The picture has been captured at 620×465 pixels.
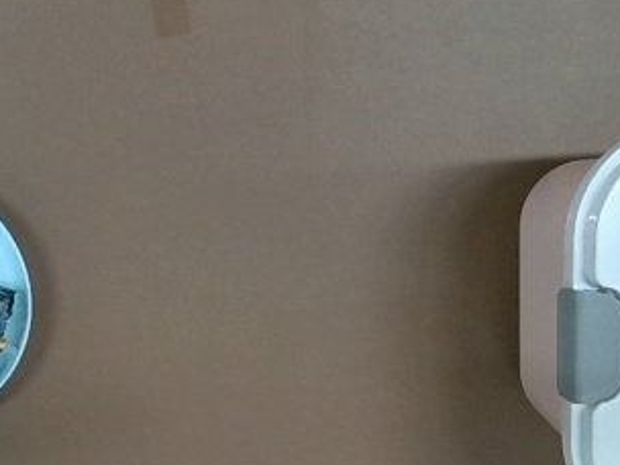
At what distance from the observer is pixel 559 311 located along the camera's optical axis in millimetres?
456

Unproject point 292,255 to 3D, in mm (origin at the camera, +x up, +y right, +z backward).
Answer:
(-17, -14, -577)

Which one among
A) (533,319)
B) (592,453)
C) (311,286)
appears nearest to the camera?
(592,453)

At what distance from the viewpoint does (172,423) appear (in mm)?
575

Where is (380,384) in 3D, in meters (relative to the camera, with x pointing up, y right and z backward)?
(-0.114, 0.052, -0.596)

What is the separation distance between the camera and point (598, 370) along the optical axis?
0.450m

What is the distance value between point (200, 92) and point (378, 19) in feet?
0.442

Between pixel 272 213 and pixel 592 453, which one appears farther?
pixel 272 213

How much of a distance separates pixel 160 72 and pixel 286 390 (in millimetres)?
248

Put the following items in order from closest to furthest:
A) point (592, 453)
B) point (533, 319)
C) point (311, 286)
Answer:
point (592, 453), point (533, 319), point (311, 286)

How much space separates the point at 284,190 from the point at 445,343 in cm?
16.7

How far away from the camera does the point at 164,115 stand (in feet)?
1.816

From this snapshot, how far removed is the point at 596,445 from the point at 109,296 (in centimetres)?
33.2

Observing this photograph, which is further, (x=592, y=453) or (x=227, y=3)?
(x=227, y=3)

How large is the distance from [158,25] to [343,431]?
1.066 feet

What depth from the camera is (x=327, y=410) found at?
0.592m

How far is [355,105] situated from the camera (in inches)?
22.56

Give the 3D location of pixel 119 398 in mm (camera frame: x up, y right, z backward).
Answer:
(-123, -141, -568)

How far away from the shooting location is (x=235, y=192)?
56.6cm

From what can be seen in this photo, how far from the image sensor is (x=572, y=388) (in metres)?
0.452

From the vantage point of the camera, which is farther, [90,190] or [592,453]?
[90,190]

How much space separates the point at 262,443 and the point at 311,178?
0.201 m

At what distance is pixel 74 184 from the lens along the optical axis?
1.800 feet
